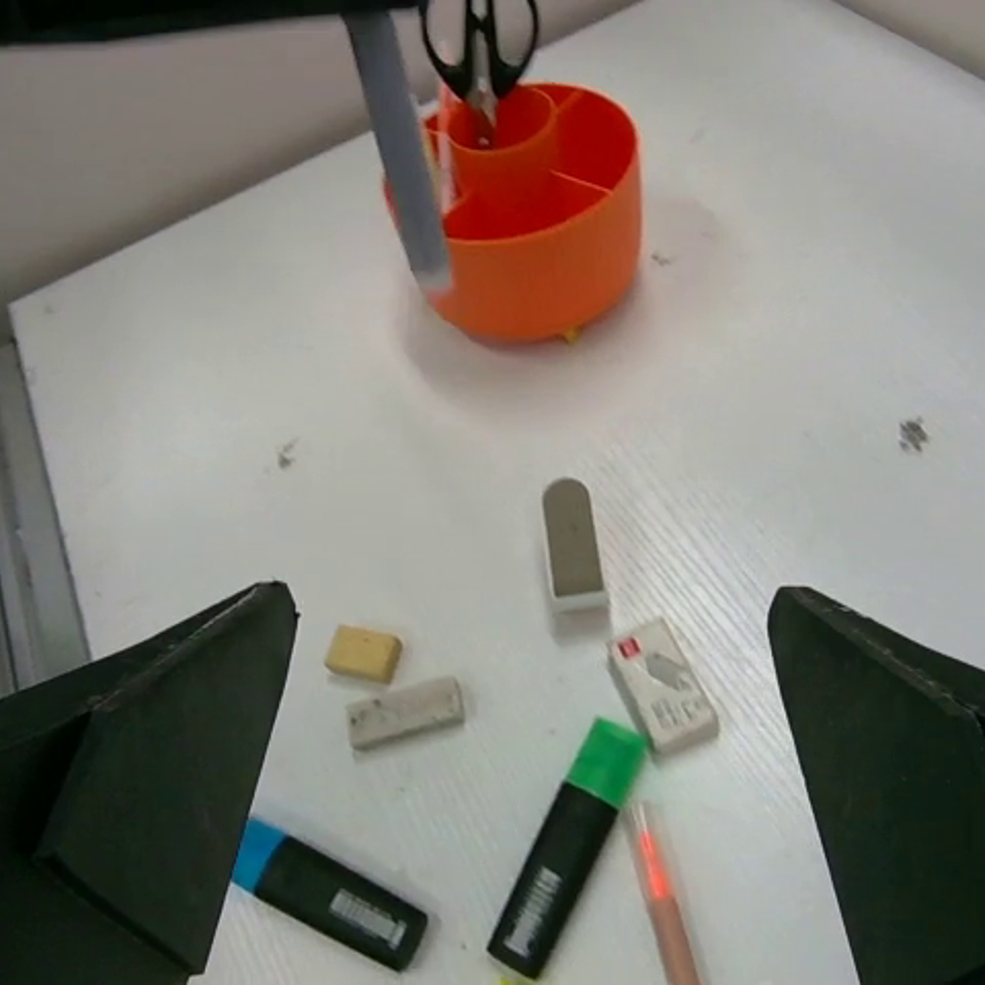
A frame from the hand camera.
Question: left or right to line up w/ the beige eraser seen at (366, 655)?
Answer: From what I can see, left.

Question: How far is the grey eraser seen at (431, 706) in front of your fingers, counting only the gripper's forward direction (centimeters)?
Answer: It's 8.8 centimeters.

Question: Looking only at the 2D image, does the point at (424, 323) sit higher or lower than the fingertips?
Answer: In the 2D image, the point at (424, 323) appears higher than the fingertips.

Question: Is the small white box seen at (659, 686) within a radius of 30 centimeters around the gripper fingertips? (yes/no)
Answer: Yes

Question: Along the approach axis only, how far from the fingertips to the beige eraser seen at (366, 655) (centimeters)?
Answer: About 11.5 centimeters along the axis.

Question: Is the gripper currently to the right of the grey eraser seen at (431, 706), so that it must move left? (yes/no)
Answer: Yes

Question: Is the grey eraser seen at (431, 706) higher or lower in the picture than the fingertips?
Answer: The grey eraser seen at (431, 706) is lower in the picture.

